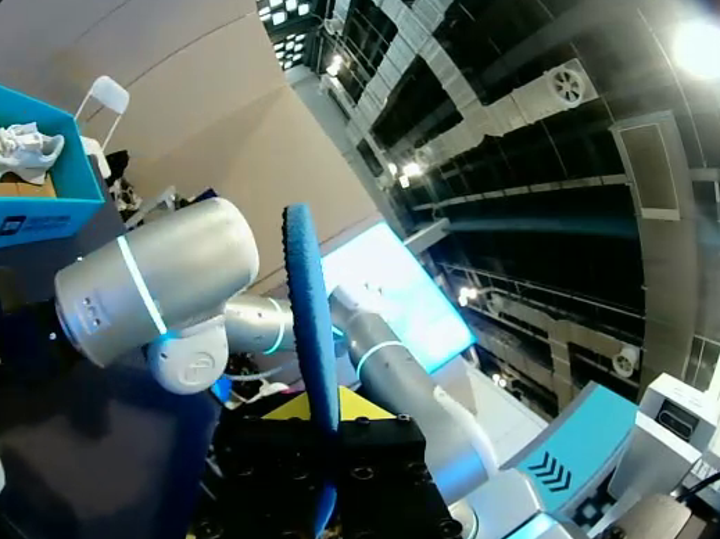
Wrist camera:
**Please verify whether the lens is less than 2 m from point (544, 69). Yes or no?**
No

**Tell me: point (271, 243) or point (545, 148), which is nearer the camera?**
That's point (271, 243).

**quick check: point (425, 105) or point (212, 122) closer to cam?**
That would be point (212, 122).

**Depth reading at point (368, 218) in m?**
Looks like 2.27 m.

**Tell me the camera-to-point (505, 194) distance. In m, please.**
Estimated at 5.24 m.

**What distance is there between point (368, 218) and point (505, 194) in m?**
My estimate is 4.27 m.

